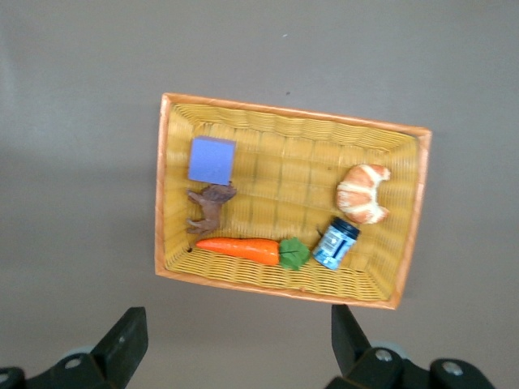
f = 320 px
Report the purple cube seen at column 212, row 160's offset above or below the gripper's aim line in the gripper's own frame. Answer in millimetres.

77 mm up

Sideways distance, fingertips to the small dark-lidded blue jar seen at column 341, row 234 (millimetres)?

140 mm right

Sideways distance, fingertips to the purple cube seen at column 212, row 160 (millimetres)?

58 mm left

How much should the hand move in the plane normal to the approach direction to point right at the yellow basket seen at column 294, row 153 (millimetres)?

69 mm right, then 88 mm up

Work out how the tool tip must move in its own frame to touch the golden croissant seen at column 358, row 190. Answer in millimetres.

161 mm right, then 32 mm up, then 318 mm forward

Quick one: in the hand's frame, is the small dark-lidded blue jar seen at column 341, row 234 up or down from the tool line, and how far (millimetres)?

39 mm down

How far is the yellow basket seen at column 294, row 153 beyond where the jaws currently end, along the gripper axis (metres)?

0.362 m

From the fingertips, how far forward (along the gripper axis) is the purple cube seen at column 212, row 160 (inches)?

12.0 in

